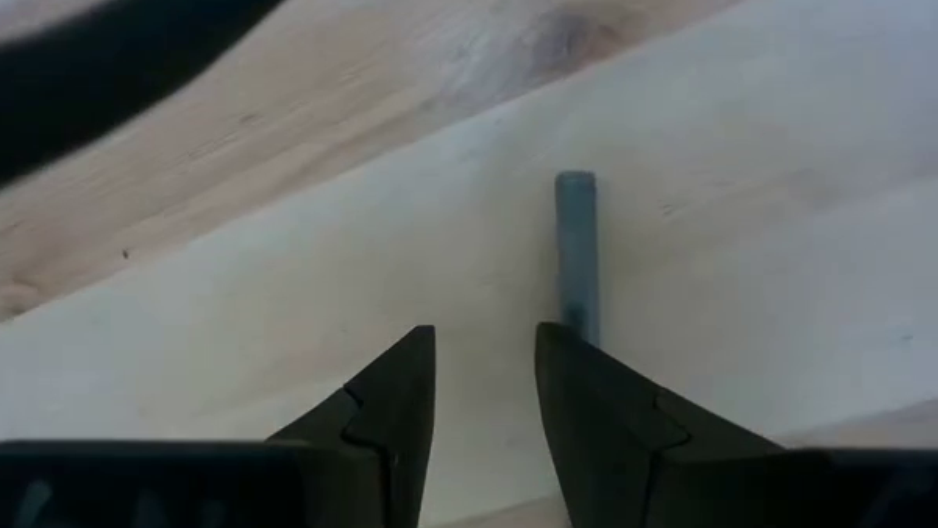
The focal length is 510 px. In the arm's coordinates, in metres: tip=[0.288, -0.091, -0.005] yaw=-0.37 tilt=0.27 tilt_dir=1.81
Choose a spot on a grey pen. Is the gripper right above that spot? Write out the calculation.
Grey pen: pixel (578, 256)
Where the gripper would land: (491, 340)
Offset right in the picture ≈ 0.019 m
Offset up in the picture ≈ 0.019 m
Picture right, in the arm's axes = (cos(yaw), sin(yaw)) = (cos(-0.37), sin(-0.37)) = (0.932, -0.362)
Picture up, in the arm's axes = (-sin(yaw), cos(yaw)) = (0.362, 0.932)
Move = offset right × picture right + offset up × picture up = 0.019 × (0.932, -0.362) + 0.019 × (0.362, 0.932) = (0.025, 0.011) m
Goal = tip + move = (0.288, -0.091) + (0.025, 0.011) = (0.313, -0.080) m
Distance to move = √(0.025² + 0.011²) = 0.027 m
Lined up (within 0.02 m)? 0.027 ≥ 0.02, so no
